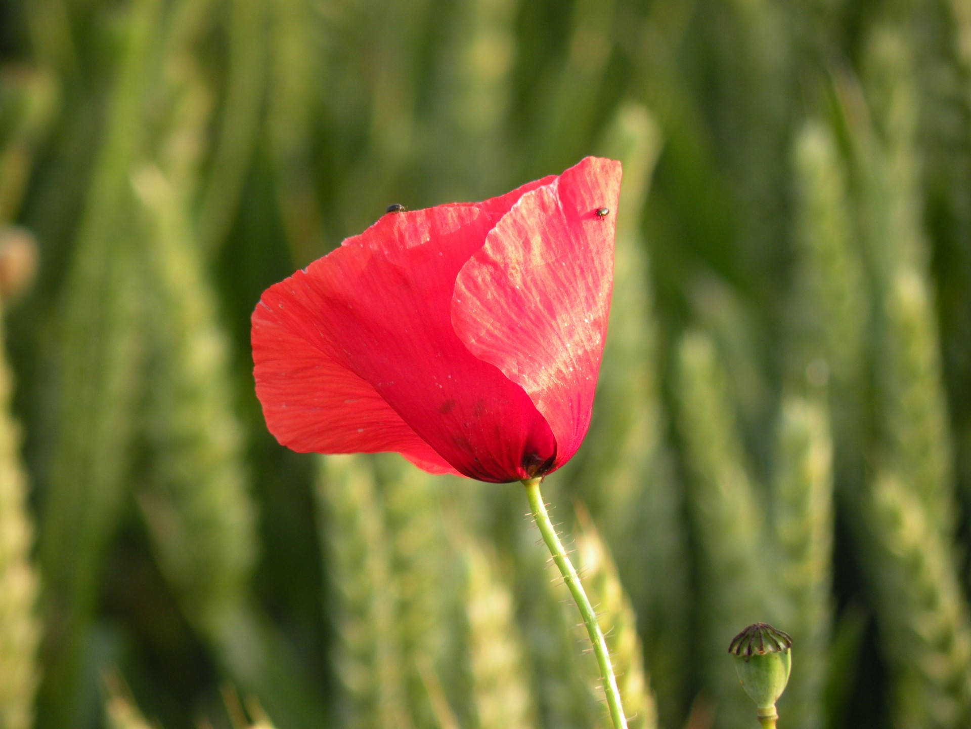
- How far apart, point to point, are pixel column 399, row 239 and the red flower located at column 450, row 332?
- 17 millimeters
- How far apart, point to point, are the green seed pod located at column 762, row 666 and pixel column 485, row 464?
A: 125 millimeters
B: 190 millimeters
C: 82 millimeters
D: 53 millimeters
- D
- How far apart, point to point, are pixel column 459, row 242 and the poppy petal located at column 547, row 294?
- 15 millimeters
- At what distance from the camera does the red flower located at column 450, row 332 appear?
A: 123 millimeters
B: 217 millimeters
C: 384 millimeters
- B
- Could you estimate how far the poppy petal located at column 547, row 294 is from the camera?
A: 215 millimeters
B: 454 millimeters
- A
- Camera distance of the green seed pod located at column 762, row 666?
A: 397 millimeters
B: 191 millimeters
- B
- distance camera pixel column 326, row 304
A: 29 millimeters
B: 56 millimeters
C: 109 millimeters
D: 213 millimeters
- D
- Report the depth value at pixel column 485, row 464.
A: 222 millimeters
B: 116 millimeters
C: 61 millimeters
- A
